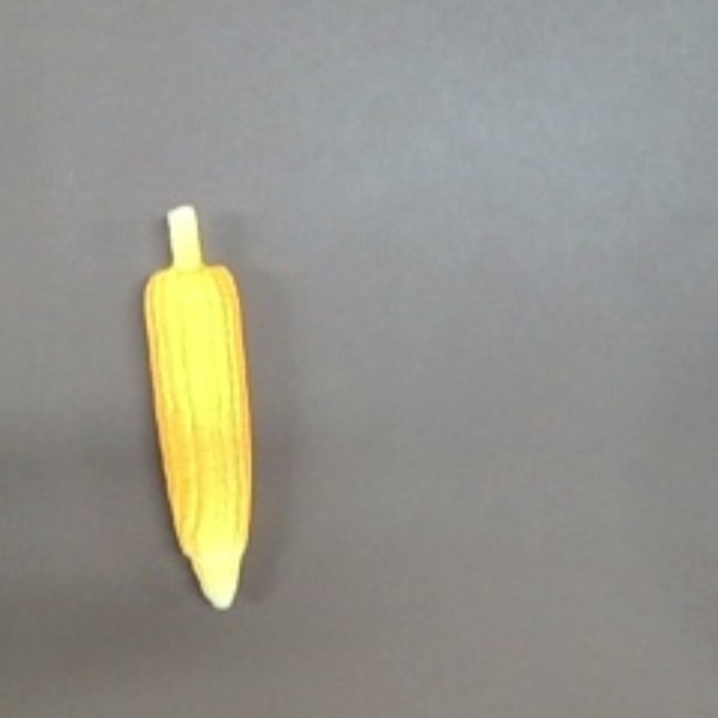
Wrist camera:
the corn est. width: 2 inches
